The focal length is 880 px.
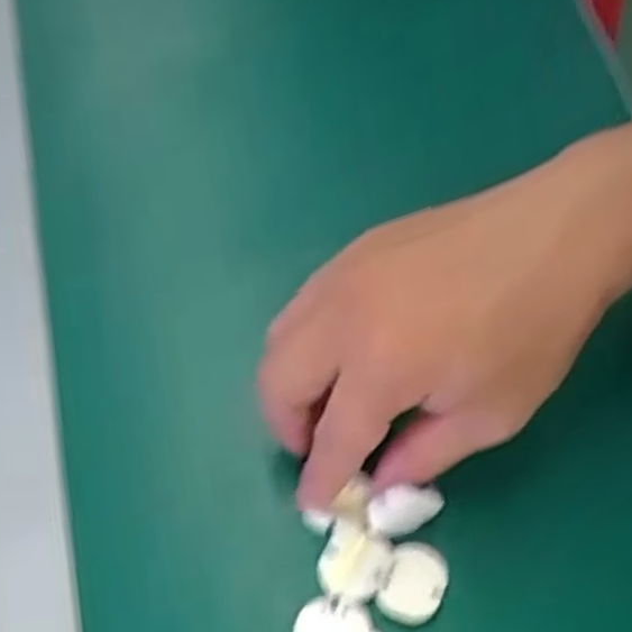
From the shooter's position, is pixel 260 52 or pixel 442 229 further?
pixel 260 52

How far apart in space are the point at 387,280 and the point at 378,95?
68.5 centimetres

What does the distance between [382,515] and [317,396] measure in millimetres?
54

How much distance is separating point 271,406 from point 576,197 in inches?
4.96

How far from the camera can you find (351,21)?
0.869 m

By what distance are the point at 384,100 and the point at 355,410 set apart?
2.312ft

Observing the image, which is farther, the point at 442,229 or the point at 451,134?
the point at 451,134

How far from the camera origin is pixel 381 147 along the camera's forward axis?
3.267ft

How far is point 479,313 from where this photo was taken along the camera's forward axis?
0.988 ft

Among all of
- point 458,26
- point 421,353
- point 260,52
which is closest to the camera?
point 421,353

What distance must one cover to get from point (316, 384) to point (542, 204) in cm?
9.7

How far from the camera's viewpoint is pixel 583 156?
328 millimetres

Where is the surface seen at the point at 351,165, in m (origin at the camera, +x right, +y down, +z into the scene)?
(0.036, -0.151, 0.975)

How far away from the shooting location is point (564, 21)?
1060 millimetres

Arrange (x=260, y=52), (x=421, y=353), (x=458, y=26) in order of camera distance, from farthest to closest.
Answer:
1. (x=458, y=26)
2. (x=260, y=52)
3. (x=421, y=353)

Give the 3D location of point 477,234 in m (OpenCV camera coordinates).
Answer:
(0.054, -0.025, 0.310)

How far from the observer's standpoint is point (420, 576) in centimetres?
32.6

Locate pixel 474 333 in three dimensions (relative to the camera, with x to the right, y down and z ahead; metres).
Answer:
(0.052, 0.007, 0.301)

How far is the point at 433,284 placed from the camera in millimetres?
303

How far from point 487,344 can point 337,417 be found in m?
0.056

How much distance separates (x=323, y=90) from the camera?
0.921 metres

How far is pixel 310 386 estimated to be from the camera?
31.7cm

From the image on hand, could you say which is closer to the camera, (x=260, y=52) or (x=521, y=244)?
(x=521, y=244)
